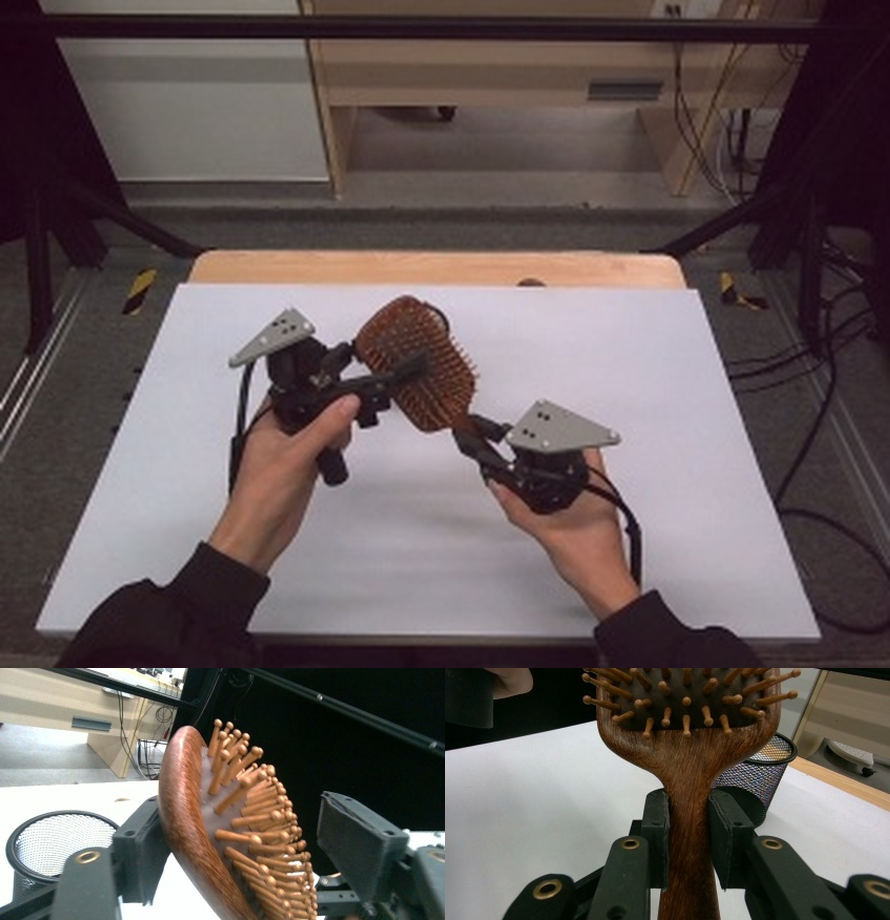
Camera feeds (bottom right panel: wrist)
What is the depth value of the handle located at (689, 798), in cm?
About 8.3 cm from the camera.
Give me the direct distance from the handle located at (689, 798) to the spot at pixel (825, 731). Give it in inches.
~58.6 in
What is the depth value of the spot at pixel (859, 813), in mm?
Depth: 312 mm.
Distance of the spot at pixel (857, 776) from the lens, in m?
About 1.517 m.
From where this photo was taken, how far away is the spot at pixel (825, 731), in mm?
Around 1247 mm.
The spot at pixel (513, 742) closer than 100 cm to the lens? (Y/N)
Y
